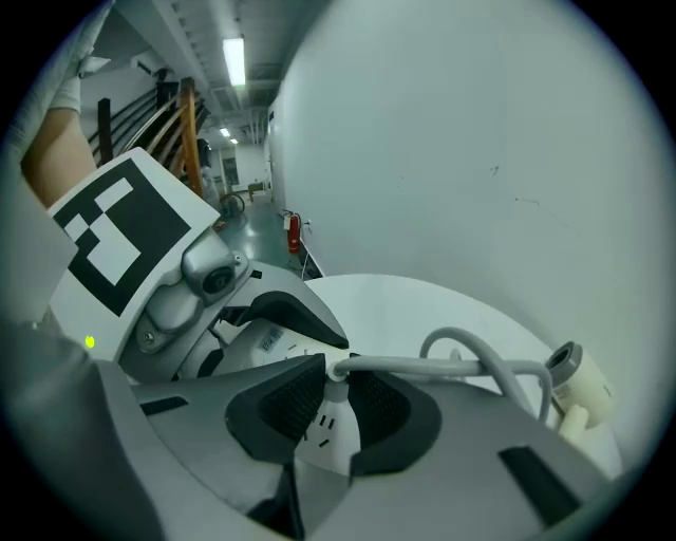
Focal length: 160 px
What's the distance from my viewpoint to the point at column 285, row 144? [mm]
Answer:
Around 1533 mm
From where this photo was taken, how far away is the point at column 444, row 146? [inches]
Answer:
Around 10.4 in
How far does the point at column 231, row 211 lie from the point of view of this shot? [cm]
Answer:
Around 260.3 cm
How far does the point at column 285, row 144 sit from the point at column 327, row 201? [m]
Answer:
Around 1.394 m
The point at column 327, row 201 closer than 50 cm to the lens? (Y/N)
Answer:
N
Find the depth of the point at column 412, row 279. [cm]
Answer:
Around 26.3 cm
